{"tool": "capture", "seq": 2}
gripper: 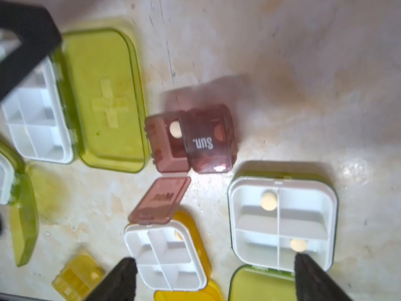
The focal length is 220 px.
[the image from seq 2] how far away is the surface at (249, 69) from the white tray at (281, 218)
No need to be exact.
4 inches.
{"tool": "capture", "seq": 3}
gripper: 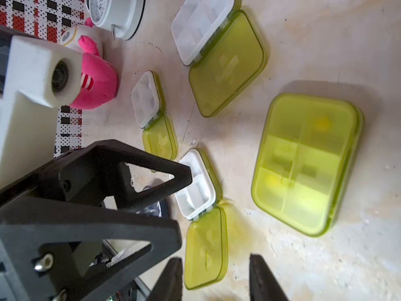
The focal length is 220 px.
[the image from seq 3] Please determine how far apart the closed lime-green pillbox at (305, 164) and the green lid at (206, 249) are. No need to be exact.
5 inches.
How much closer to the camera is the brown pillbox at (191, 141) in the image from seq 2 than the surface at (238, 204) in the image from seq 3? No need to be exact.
4 inches.
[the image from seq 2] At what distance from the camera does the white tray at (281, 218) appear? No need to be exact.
6 inches.
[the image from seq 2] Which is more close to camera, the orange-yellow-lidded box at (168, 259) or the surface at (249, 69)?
The surface at (249, 69).
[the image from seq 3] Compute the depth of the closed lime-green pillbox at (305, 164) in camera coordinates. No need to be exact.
6 inches.
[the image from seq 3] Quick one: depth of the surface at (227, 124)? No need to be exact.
10 inches.
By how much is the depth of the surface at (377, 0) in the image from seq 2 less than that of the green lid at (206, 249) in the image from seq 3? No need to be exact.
5 inches.
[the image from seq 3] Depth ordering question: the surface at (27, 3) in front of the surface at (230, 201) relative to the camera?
No.
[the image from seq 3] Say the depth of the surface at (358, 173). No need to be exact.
6 inches.
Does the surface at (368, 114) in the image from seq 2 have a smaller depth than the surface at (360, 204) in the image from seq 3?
Yes.
